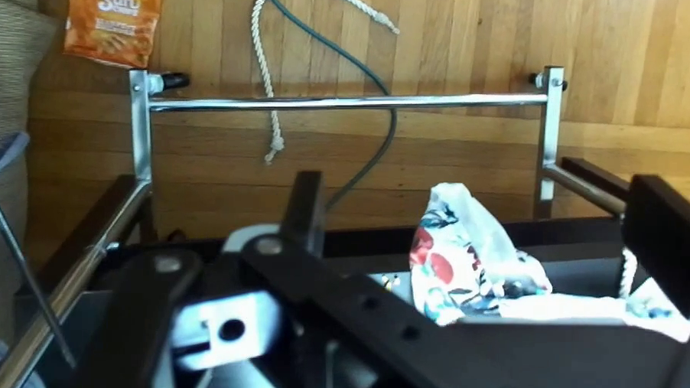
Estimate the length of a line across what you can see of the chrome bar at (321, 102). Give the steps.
Real span ≈ 67.0 cm
Opposite edges: (149, 105), (547, 100)
Span in pixels = √((547 − 149)² + (105 − 100)²) = 398 px
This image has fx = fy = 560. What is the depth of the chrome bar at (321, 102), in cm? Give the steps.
Distance = focal length × real span ÷ span in pixels = 560 × 67.0 ÷ 398 = 94.3 cm
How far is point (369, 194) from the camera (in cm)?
109.5
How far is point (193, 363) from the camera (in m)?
0.107
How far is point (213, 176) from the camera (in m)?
1.030
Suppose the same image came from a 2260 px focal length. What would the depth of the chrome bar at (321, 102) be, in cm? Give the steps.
Distance = focal length × real span ÷ span in pixels = 2260 × 67.0 ÷ 398 = 380.5 cm
